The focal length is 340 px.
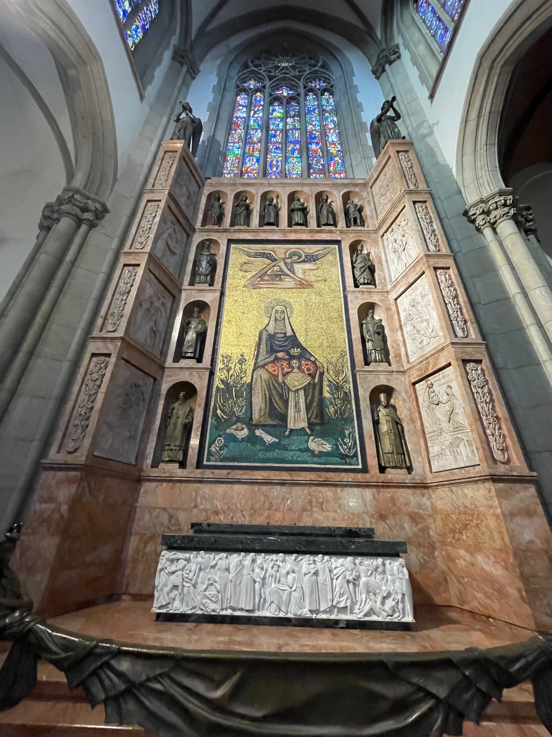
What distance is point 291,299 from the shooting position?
6707 mm

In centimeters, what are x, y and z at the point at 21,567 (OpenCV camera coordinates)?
(-269, 210, 359)

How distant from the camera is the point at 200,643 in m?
2.90

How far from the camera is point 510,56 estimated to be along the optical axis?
244 inches

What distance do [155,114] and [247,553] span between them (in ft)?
35.4

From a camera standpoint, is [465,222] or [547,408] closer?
[547,408]

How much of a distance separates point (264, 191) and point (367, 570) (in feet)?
27.0

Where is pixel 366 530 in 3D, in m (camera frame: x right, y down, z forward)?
(1.09, 1.93, 4.05)

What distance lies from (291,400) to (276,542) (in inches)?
97.5

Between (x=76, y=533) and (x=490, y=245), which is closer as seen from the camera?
(x=76, y=533)

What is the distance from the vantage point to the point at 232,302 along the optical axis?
671cm

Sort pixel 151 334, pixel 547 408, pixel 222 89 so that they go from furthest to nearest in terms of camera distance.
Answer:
pixel 222 89, pixel 151 334, pixel 547 408

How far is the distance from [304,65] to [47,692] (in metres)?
17.2

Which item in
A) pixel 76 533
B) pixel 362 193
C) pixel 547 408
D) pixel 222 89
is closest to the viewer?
pixel 76 533

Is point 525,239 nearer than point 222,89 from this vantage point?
Yes

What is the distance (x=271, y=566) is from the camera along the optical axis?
11.8 ft

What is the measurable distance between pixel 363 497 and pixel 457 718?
3396 millimetres

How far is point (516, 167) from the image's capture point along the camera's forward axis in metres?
8.12

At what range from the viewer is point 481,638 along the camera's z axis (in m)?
3.16

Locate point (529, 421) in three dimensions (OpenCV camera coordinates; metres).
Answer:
(3.50, 0.72, 4.68)

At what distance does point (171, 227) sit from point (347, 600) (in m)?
6.93

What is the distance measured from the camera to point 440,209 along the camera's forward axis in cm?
685

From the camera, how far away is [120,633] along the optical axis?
3.10 m
